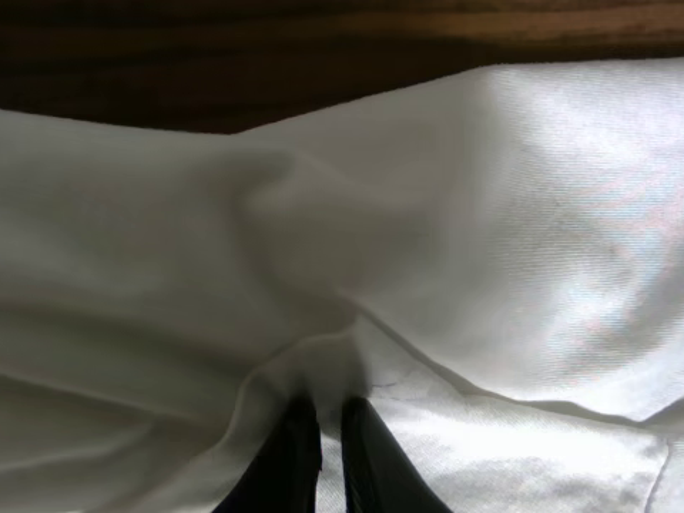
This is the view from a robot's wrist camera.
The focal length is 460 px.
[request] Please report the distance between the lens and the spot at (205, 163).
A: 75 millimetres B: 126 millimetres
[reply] A
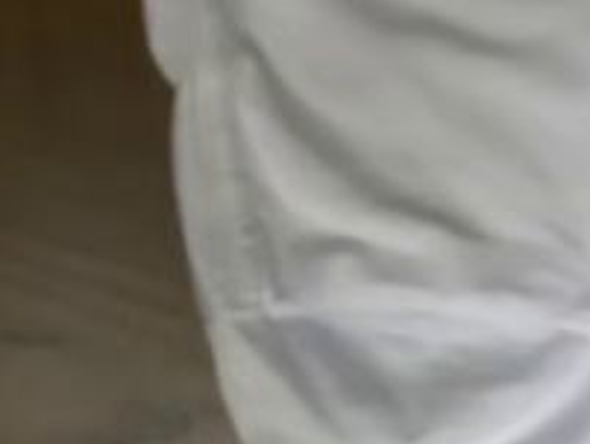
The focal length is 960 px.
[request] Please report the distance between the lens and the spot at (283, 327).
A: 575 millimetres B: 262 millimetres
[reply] B
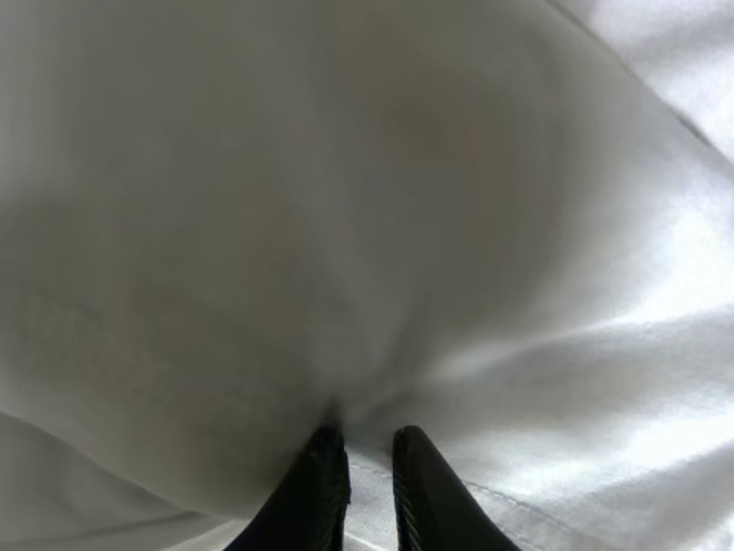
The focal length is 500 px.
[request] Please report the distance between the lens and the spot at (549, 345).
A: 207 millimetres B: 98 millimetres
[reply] B
